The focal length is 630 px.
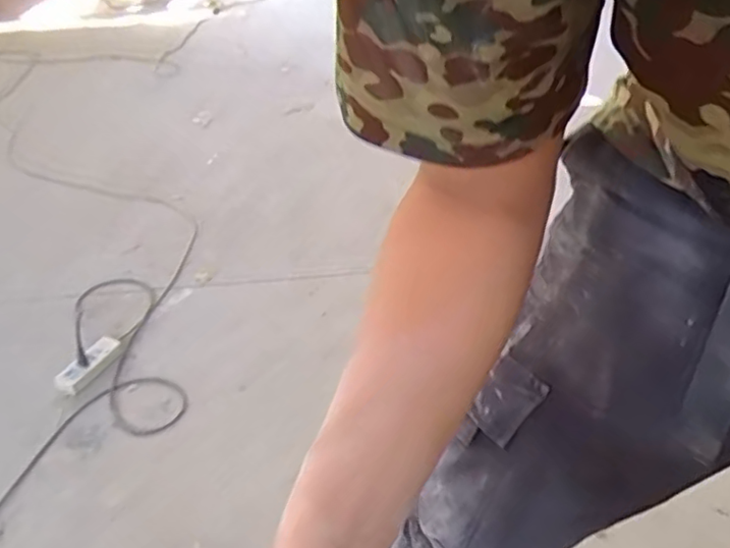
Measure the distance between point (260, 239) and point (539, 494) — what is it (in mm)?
1328

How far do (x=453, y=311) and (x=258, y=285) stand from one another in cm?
132.0

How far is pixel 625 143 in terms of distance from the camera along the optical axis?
47.5cm

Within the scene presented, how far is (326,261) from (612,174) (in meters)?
1.30

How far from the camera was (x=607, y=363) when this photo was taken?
500 mm

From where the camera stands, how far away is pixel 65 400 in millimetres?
1293

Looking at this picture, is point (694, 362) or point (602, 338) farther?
point (602, 338)

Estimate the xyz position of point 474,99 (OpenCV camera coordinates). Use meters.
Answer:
(0.052, -0.082, 0.298)

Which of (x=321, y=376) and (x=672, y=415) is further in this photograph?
(x=321, y=376)

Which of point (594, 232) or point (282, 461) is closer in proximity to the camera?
point (594, 232)

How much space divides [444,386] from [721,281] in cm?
22.4

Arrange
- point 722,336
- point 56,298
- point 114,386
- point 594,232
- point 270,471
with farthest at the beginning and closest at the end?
point 56,298
point 114,386
point 270,471
point 594,232
point 722,336

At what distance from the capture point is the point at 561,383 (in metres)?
0.52

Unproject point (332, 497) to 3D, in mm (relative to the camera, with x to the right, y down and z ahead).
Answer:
(-16, 111, 314)

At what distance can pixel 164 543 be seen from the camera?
1068mm

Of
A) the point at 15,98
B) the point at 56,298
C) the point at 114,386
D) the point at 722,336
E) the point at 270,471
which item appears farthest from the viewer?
the point at 15,98

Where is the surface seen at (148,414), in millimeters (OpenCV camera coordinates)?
(-438, 282, 1278)

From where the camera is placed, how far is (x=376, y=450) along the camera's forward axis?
1.073 ft

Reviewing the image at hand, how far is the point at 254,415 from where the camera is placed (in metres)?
1.28

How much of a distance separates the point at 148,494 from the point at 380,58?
1055 millimetres

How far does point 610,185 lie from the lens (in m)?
0.47

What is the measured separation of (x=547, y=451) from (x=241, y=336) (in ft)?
3.44

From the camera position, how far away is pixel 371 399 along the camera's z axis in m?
0.34
